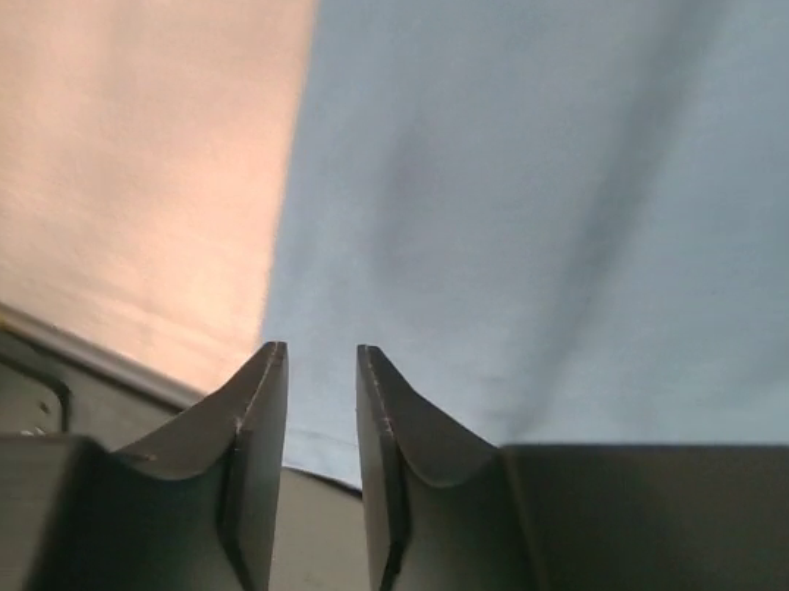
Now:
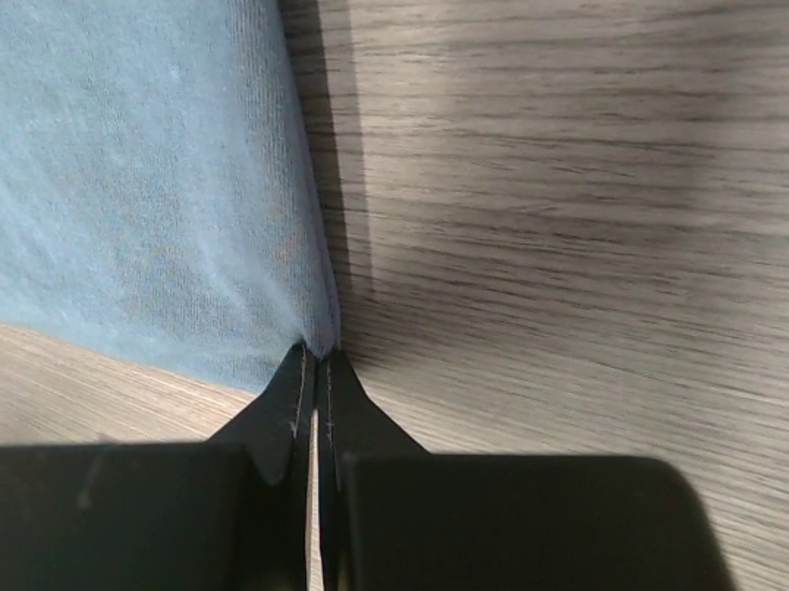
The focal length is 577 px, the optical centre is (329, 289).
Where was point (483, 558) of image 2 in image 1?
on the gripper
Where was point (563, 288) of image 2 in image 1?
out of view
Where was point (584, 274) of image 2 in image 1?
out of view
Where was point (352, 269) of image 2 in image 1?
out of view
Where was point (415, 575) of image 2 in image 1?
on the gripper
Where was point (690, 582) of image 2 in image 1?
on the gripper
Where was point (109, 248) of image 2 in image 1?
out of view
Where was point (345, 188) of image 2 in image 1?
out of view
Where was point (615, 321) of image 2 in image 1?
out of view
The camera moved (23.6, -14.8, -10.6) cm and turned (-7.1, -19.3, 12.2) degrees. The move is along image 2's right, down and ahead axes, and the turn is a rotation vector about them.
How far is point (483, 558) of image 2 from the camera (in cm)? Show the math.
Same point in image 1: it moves with the camera, so can't triangulate
Depth ~ 3.1 cm
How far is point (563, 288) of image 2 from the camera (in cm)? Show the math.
Same point in image 1: out of view, so can't triangulate
Depth ~ 10.7 cm
